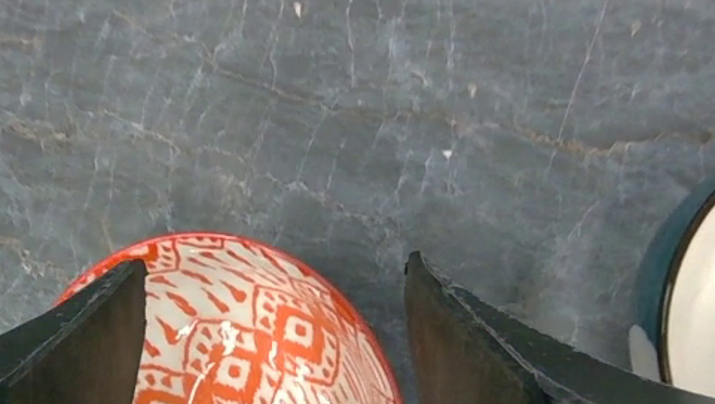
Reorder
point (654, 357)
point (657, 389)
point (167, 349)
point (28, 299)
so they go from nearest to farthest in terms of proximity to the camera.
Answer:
point (657, 389) < point (654, 357) < point (167, 349) < point (28, 299)

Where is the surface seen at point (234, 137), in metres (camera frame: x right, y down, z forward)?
(-0.047, -0.025, 0.241)

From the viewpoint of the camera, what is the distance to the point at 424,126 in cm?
23.4

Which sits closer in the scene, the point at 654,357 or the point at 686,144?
the point at 654,357

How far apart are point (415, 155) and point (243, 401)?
0.10m

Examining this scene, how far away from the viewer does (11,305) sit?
9.51 inches

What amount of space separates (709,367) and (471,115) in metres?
0.11

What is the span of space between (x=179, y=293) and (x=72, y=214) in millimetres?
70

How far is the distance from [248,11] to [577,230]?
144 mm

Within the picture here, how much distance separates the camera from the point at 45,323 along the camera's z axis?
98 millimetres

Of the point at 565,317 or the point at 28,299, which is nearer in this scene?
the point at 565,317

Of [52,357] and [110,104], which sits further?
[110,104]

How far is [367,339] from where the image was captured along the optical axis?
0.554 feet

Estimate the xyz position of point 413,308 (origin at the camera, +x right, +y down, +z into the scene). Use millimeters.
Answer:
(12, 23, 140)

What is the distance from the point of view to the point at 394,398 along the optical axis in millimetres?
166

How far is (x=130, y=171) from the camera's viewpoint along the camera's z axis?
24.4 centimetres

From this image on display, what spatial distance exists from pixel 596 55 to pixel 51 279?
21.8 cm

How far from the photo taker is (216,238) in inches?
7.03

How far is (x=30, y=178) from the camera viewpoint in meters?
0.25

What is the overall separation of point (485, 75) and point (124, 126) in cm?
13.9

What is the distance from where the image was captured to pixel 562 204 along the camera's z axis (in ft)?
0.74

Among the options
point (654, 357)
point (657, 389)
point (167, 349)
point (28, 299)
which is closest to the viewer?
point (657, 389)

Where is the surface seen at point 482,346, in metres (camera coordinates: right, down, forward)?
(0.018, 0.021, 0.095)
